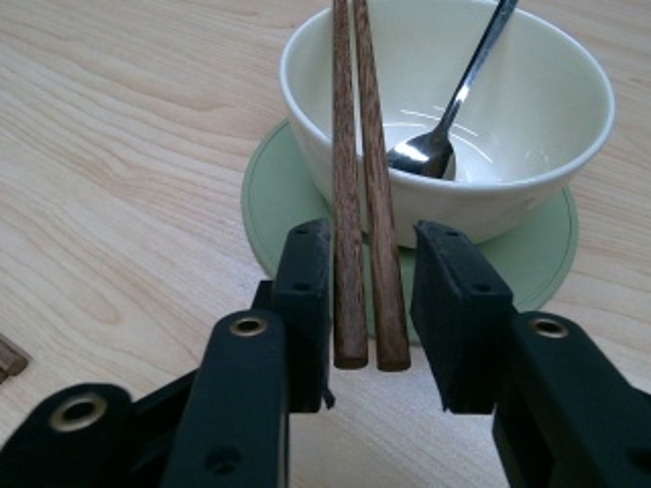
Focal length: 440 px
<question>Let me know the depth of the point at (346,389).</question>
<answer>Approx. 0.16 m</answer>
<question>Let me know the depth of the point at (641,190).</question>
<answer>Approx. 0.22 m</answer>
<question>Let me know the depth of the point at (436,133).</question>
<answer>Approx. 0.19 m</answer>
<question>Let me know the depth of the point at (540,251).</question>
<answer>Approx. 0.19 m</answer>
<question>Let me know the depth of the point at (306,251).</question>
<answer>Approx. 0.09 m</answer>
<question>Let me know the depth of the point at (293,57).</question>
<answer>Approx. 0.17 m</answer>
